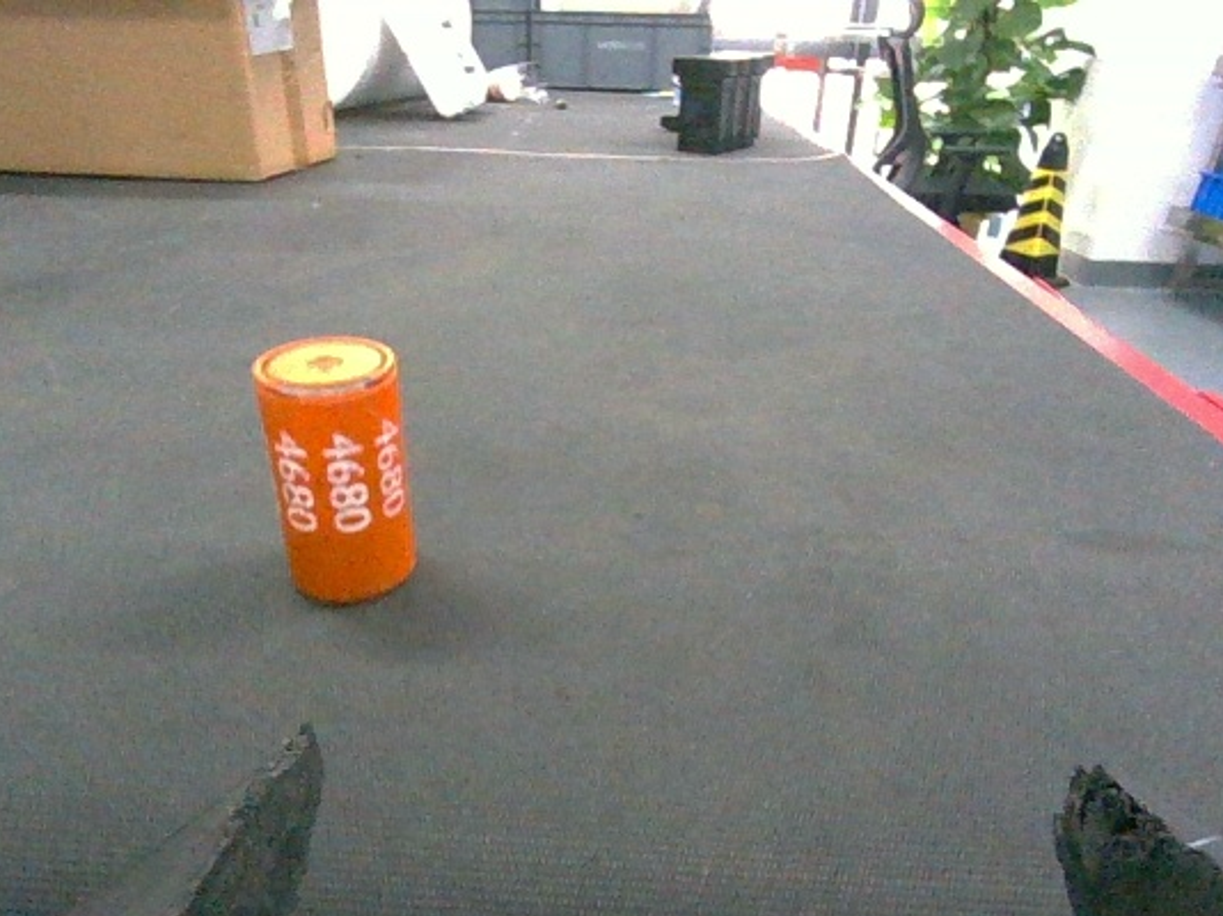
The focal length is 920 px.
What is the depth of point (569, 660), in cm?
31.1
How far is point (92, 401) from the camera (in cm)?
50.0
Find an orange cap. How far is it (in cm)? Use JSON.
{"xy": [333, 470], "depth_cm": 31.0}
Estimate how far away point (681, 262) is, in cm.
82.3
